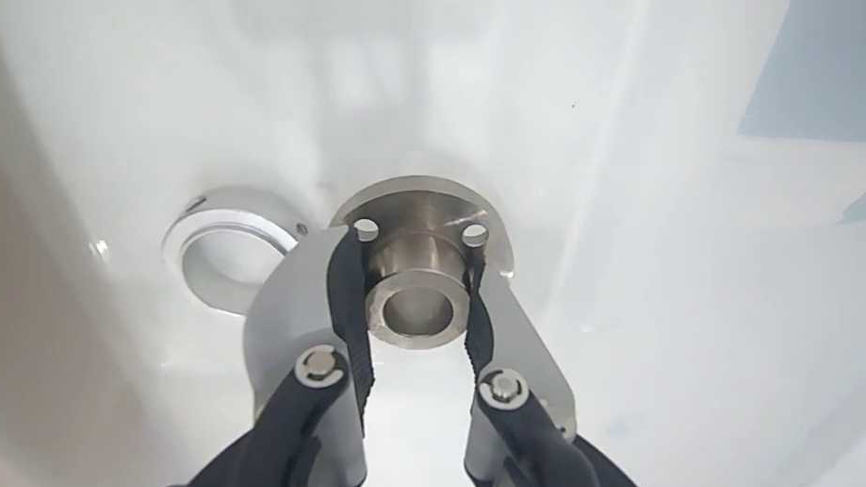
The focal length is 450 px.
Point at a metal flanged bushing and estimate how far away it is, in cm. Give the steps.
Location: (417, 225)
Endpoints: (402, 177), (456, 337)
Apparent span = √((456 - 402)² + (337 - 177)²) = 169 px
True span ≈ 4.8 cm
Depth = focal length × true span / apparent span = 450 × 4.8 / 169 = 12.8 cm
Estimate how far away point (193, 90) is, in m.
0.126
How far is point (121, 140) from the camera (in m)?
0.133
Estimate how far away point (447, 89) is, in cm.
12.9
